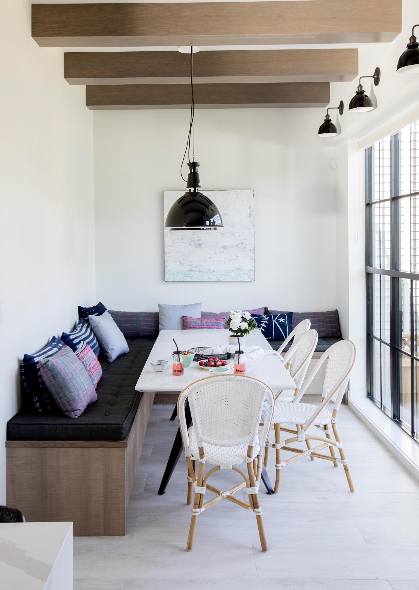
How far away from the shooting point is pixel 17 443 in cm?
264

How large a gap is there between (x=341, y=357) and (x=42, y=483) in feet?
6.52

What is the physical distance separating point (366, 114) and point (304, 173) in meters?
1.46

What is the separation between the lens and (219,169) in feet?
17.7

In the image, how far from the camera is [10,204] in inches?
111

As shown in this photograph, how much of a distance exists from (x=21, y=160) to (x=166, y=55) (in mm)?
1610

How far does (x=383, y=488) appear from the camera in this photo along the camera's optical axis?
3.05 m

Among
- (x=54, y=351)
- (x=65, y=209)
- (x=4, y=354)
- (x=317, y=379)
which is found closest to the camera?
(x=4, y=354)

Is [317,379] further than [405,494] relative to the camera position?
Yes

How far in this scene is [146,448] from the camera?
3764 mm

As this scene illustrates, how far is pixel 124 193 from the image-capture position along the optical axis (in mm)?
5426

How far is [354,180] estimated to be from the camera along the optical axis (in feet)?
15.8

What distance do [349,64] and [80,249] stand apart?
300 centimetres

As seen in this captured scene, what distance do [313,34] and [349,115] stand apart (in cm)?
162

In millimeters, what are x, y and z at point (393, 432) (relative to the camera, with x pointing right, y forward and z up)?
(1513, 3818, -1133)

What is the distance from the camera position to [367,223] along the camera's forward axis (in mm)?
4746

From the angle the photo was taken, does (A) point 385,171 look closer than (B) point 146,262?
Yes

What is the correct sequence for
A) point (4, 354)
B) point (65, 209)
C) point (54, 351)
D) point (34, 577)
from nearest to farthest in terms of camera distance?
point (34, 577) → point (4, 354) → point (54, 351) → point (65, 209)

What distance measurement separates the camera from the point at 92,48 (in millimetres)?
4070

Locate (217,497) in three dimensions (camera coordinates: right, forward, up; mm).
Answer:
(44, 2553, -1116)

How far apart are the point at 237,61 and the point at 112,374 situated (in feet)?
9.12

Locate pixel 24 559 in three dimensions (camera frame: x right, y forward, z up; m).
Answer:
(-0.46, 1.14, -0.65)

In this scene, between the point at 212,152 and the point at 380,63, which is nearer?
the point at 380,63
